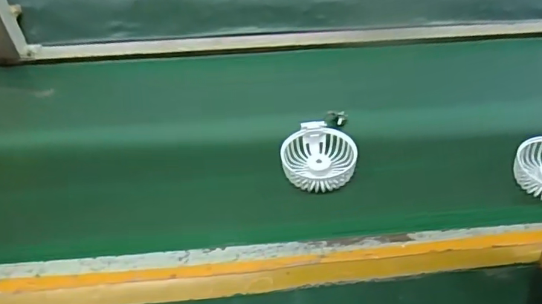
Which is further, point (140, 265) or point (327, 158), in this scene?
point (327, 158)

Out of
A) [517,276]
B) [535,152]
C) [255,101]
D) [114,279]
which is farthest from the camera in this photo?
[255,101]

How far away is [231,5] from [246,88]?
174 mm

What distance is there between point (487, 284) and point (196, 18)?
2.234 ft

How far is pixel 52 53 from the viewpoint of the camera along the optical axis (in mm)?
820

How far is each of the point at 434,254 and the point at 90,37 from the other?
688mm

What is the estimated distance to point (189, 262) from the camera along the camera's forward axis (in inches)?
19.45

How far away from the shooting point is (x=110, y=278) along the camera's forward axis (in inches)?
19.15

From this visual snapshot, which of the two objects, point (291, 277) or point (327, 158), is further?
point (327, 158)

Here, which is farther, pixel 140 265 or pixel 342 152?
pixel 342 152

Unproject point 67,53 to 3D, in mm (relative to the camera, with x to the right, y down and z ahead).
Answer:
(-324, -155, 827)

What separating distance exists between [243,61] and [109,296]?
48.5cm

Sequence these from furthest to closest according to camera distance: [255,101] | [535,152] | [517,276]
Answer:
[255,101] → [535,152] → [517,276]

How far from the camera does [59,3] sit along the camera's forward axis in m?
0.952

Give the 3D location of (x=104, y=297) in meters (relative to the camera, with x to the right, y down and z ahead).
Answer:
(-0.160, 0.142, 0.471)

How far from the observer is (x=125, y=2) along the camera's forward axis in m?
0.962

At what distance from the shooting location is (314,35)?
846mm

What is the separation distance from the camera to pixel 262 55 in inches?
33.22

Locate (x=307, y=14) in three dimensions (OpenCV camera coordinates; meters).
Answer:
(0.069, -0.242, 0.873)

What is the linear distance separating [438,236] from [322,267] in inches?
5.08

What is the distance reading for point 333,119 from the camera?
636mm

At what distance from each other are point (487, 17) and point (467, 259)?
0.519 metres

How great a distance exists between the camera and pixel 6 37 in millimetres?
774
